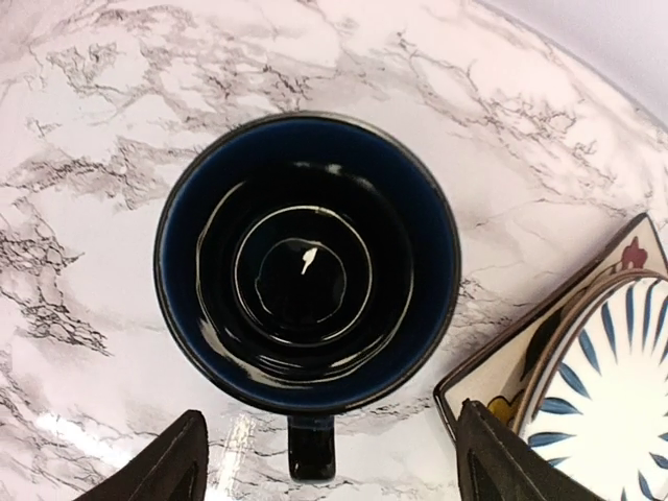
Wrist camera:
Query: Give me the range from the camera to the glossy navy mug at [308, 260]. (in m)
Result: About 0.176m.
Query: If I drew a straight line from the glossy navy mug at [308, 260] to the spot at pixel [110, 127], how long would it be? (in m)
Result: 0.145m or so.
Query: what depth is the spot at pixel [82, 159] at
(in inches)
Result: It's roughly 7.0in from the lens.
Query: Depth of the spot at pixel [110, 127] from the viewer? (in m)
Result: Estimated at 0.183m.
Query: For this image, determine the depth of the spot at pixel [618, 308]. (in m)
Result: Estimated at 0.162m.
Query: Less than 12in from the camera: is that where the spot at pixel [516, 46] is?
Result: yes
